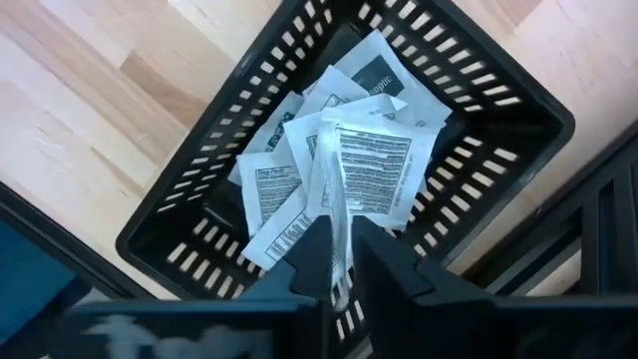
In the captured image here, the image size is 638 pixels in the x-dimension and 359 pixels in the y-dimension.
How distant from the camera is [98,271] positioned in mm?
195

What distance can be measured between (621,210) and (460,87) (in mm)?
91

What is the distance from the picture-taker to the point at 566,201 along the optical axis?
0.17 meters

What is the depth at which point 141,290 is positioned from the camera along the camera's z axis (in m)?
0.20

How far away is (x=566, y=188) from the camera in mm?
175

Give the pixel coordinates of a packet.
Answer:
(341, 214)

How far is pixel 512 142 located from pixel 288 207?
0.346ft

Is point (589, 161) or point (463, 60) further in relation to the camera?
point (589, 161)

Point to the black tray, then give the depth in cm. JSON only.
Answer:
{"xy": [503, 149], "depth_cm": 14.0}

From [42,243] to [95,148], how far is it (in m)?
0.07

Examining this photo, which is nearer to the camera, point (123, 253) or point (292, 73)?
point (123, 253)

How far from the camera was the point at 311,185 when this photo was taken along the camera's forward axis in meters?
0.14

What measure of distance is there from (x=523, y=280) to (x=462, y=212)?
0.243 feet

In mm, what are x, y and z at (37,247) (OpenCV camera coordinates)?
(-180, 44, 208)

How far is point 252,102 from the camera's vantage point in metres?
0.14

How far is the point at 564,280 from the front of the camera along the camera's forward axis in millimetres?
185

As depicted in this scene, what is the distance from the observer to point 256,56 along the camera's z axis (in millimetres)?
116

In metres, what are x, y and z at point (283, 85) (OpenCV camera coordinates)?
(-0.017, -0.046, 0.158)
